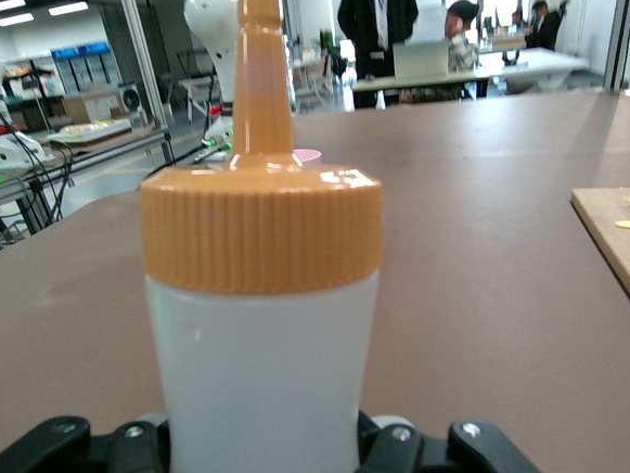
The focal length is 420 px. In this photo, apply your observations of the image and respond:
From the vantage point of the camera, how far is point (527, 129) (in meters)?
1.044

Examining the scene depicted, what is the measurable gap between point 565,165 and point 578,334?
0.516m

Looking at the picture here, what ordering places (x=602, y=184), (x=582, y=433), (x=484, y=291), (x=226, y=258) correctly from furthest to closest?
1. (x=602, y=184)
2. (x=484, y=291)
3. (x=582, y=433)
4. (x=226, y=258)

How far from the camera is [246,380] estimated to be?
0.260 ft

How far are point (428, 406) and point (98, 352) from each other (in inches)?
12.45

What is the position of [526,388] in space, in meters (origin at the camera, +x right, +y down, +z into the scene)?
(0.157, 0.113, 0.309)

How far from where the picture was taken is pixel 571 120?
1072 millimetres

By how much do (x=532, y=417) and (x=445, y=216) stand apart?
366 mm

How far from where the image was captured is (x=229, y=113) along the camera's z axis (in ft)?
3.491

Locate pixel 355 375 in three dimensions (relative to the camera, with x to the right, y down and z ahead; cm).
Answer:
(0.9, 3.1, 9.4)

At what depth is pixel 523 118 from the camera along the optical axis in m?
1.171

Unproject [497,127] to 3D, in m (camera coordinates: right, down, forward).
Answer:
(0.480, -0.287, 1.109)

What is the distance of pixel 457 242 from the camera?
21.09 inches

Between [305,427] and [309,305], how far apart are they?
0.090 feet

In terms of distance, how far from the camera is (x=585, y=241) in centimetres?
50.1

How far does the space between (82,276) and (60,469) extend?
545 mm

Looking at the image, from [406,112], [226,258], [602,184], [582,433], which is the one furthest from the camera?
[406,112]

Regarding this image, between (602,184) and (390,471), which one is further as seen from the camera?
(602,184)

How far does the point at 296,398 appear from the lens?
0.270ft

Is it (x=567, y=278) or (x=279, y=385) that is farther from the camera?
(x=567, y=278)

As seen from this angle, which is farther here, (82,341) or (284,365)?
(82,341)

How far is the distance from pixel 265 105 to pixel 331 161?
2.955ft

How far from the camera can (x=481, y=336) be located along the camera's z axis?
368 millimetres
